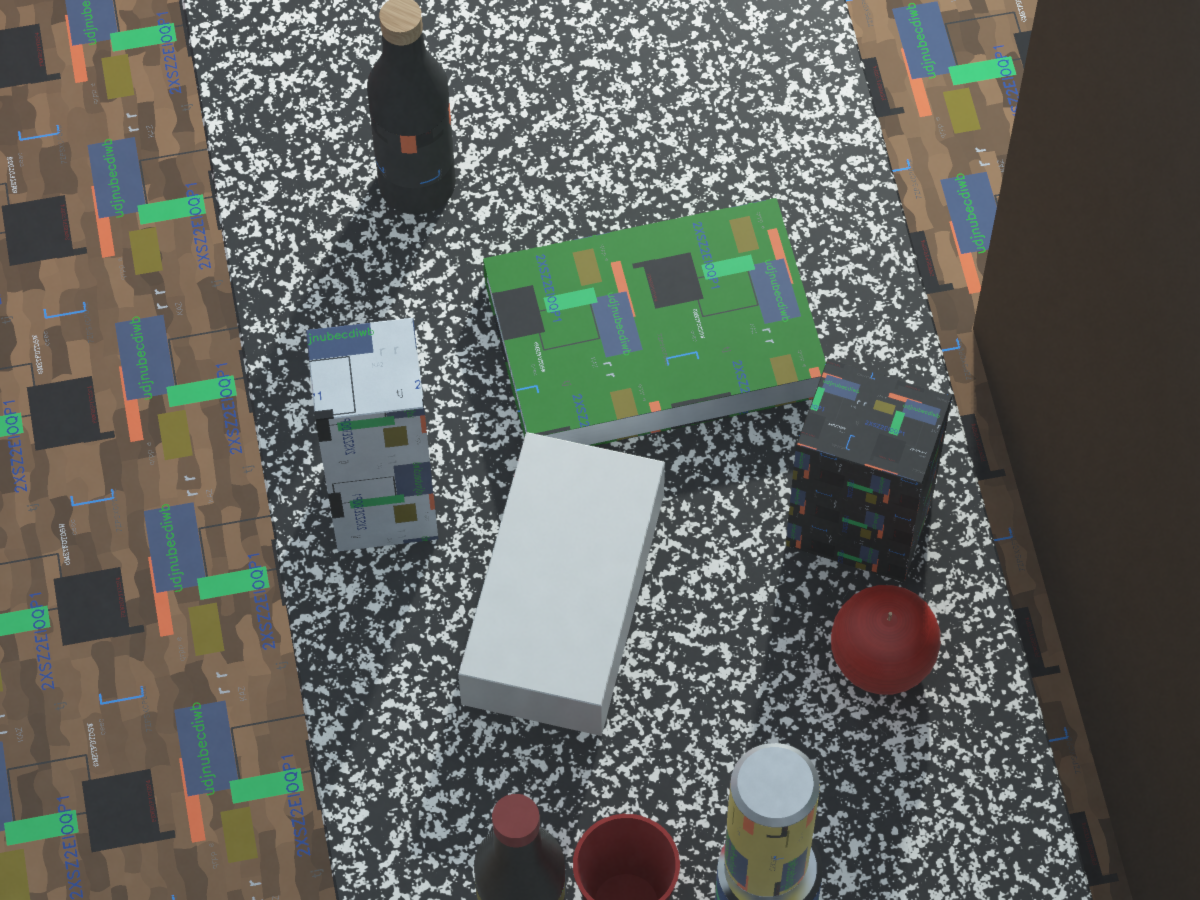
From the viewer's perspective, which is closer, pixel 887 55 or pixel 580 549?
pixel 580 549

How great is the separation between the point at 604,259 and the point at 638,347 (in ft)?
0.260

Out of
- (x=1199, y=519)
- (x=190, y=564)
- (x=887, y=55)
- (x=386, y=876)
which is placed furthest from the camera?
(x=887, y=55)

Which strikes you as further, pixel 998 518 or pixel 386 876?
pixel 998 518

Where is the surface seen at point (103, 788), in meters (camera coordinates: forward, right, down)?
(3.365, -0.487, 0.332)

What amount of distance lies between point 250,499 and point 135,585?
147 mm

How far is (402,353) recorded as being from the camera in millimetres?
2347

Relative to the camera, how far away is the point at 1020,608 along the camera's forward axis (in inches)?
135.74

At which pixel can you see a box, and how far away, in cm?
[866, 469], 236.4 cm

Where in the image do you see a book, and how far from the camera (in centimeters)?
(655, 326), 255.8 centimeters

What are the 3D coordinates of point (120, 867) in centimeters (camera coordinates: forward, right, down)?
(332.9, -46.5, 40.5)

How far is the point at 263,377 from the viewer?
8.464ft

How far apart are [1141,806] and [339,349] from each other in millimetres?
1164

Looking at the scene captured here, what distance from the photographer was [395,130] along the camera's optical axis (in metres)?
2.535

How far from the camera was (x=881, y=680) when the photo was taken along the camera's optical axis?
2.417 metres

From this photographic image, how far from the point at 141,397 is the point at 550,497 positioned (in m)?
1.175

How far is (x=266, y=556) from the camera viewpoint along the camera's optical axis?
3.476 meters

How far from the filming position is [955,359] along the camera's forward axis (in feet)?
11.725

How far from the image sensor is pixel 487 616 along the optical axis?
2.429 meters
